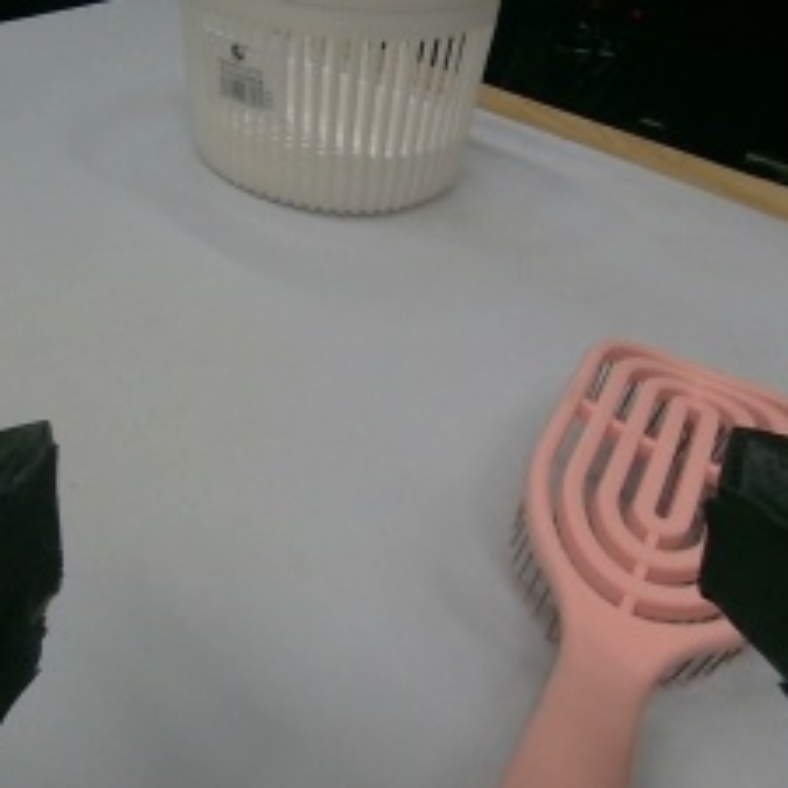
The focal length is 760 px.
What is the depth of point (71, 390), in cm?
26.8
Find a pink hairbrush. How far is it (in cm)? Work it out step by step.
Location: (628, 457)
Endpoints: (520, 572), (724, 658)
Span in pixels = sqrt((724 - 520)^2 + (658 - 572)^2) = 221 px
Real span: about 5.7 cm
Depth = focal length * real span / span in pixels = 760 * 5.7 / 221 = 19.6 cm
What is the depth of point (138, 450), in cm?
24.8
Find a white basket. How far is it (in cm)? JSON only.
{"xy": [334, 85], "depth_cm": 32.7}
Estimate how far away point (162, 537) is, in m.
0.222
